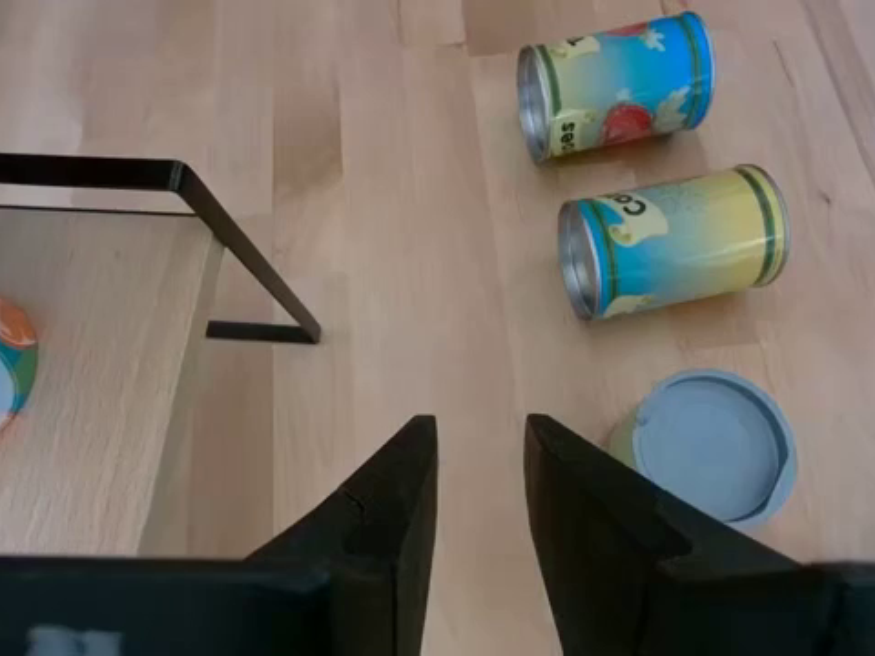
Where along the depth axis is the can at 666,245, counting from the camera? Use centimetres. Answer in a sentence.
Along the camera's viewing axis, the can at 666,245 is 29.2 cm out.
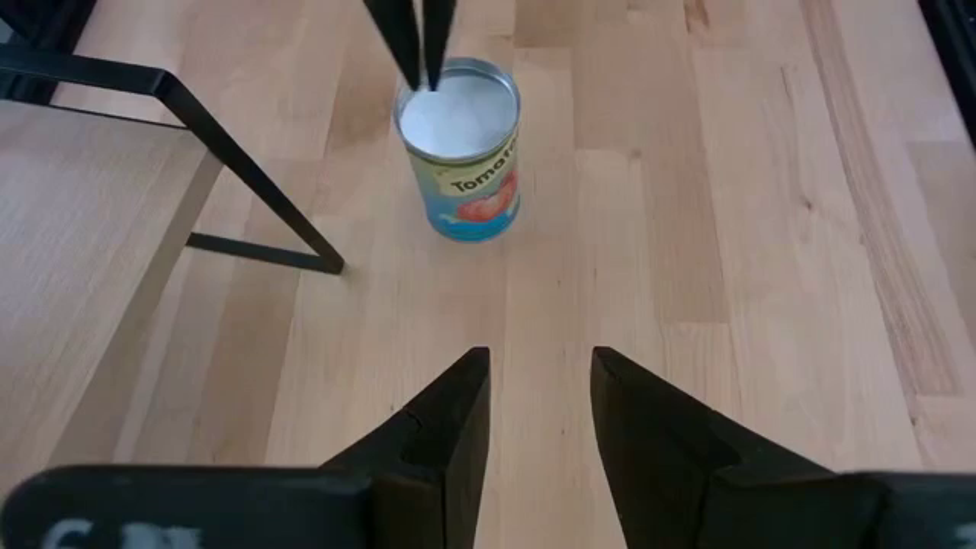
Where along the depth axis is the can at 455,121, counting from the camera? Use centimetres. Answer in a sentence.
Along the camera's viewing axis, the can at 455,121 is 25.5 cm out.
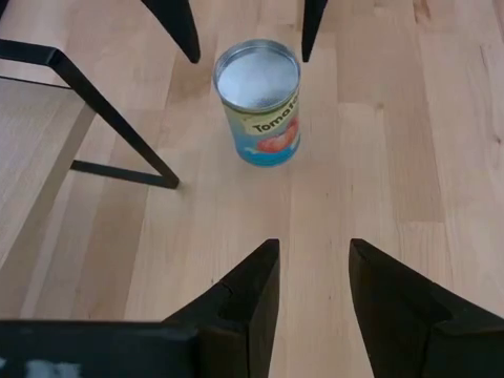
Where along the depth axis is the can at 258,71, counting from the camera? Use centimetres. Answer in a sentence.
Along the camera's viewing axis, the can at 258,71 is 25.7 cm out.
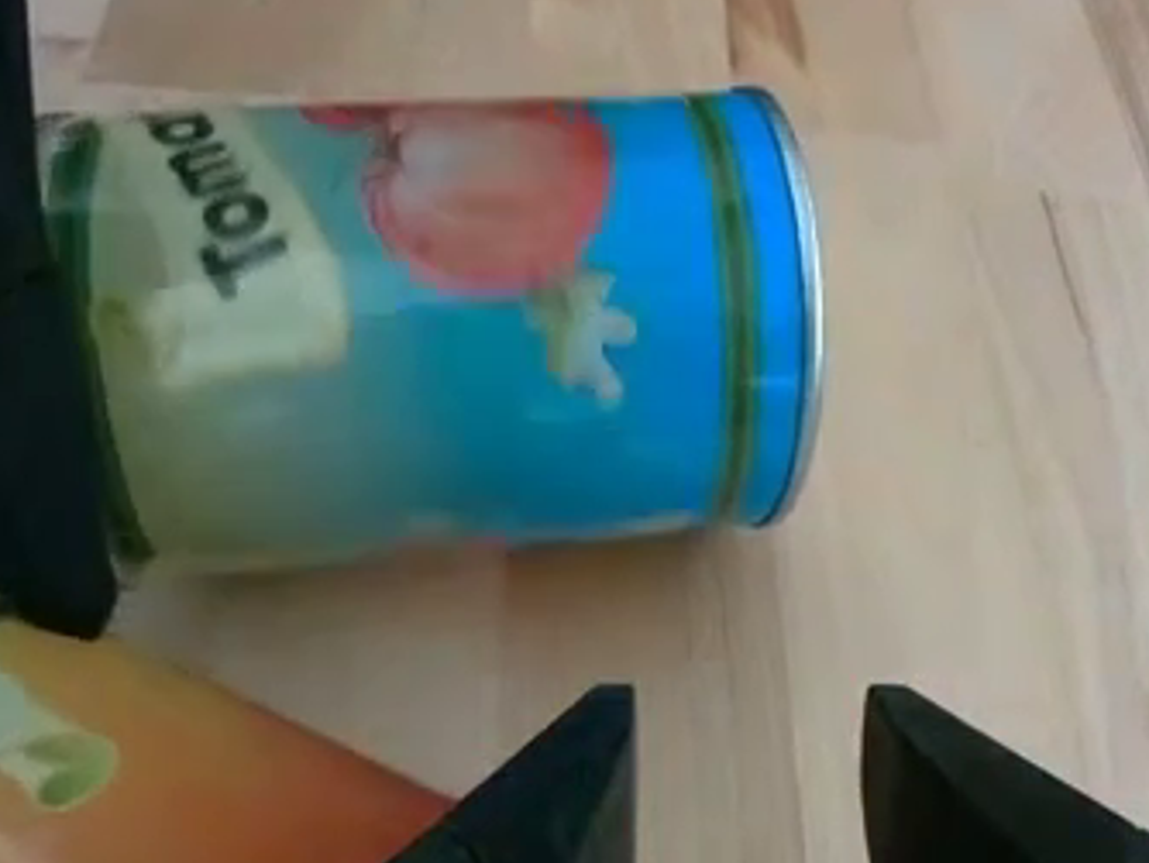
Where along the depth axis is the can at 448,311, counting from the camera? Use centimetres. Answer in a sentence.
Along the camera's viewing axis, the can at 448,311 is 11.7 cm out.
